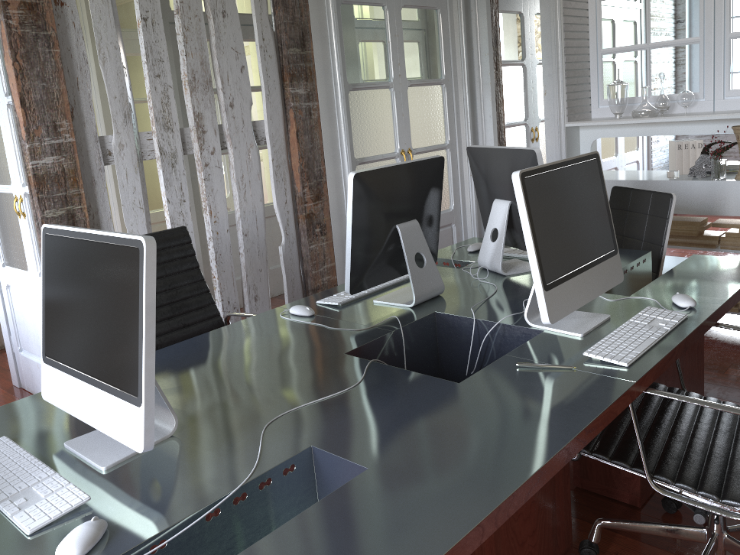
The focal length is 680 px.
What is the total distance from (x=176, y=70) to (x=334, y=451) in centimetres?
379

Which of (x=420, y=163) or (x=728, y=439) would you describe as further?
(x=420, y=163)

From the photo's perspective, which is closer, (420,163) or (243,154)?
(420,163)

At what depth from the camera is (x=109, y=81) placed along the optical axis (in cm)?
267

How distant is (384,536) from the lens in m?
1.13

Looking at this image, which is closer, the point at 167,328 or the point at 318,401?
the point at 318,401

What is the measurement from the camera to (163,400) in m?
1.53

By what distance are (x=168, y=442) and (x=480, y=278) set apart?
1410 millimetres

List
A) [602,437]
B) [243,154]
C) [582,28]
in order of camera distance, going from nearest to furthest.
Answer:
[602,437] → [243,154] → [582,28]

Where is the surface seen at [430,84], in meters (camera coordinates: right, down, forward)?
(0.38, -1.21, 4.16)

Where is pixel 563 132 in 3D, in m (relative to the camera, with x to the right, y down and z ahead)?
(1.18, -0.89, 4.09)

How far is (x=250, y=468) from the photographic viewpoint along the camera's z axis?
4.52 feet

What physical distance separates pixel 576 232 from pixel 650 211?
53.3 inches

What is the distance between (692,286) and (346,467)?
1461 mm

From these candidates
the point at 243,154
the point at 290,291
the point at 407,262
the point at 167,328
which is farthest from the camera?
the point at 290,291

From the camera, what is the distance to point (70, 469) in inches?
56.8

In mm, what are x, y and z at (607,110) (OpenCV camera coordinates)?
(1498, -1053, 4205)

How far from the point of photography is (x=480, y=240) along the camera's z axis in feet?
10.7

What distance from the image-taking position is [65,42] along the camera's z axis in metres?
2.53

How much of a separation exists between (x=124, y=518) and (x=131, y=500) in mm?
58

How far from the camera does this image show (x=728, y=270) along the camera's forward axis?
7.85 ft

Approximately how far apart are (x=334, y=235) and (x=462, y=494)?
2.50m

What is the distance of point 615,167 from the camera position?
627 cm
